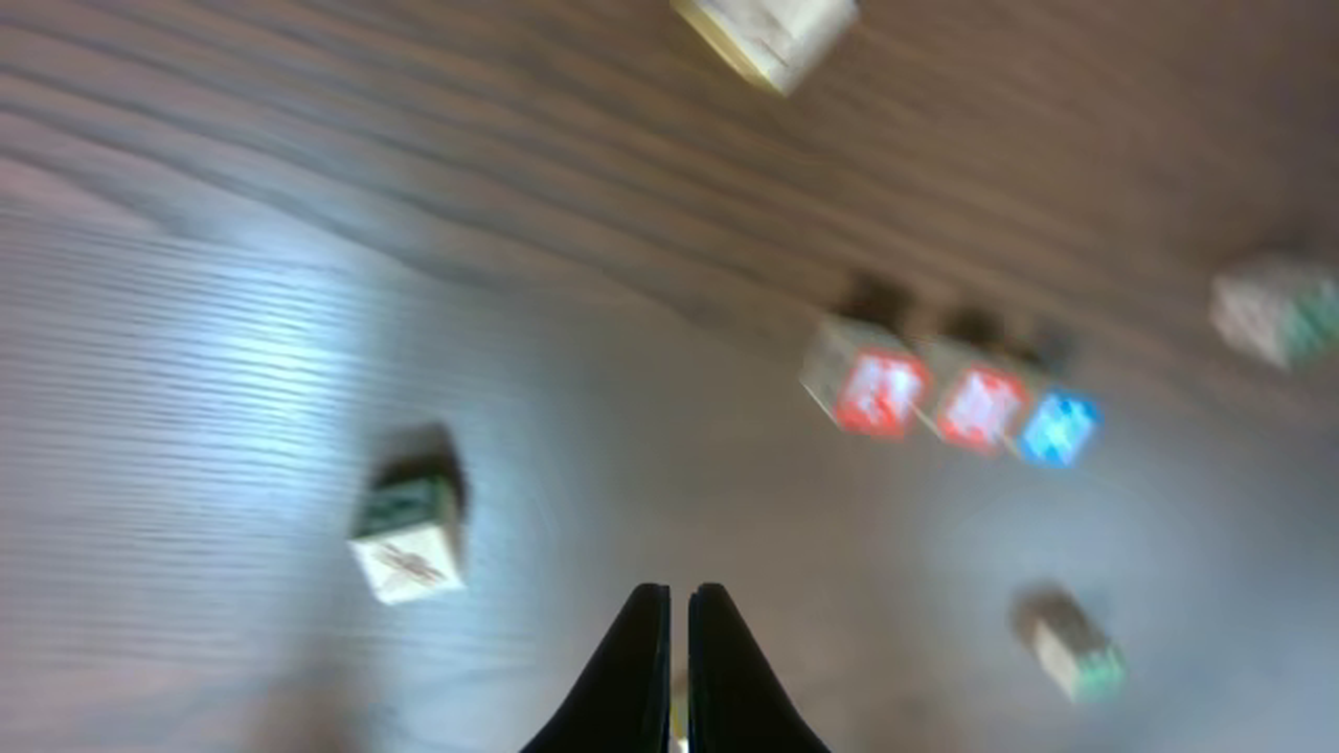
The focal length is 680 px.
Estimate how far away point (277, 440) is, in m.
0.235
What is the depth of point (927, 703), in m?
0.413
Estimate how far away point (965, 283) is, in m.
0.272
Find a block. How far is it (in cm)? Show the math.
Position in the image: (406, 523)
Opposite edges: (395, 484), (422, 598)
Size in the image = √((422 - 395)² + (598 - 484)²) = 117 px
Actual size ≈ 4.2 cm
Depth = focal length · actual size / size in the image = 680 · 4.2 / 117 = 24.4 cm
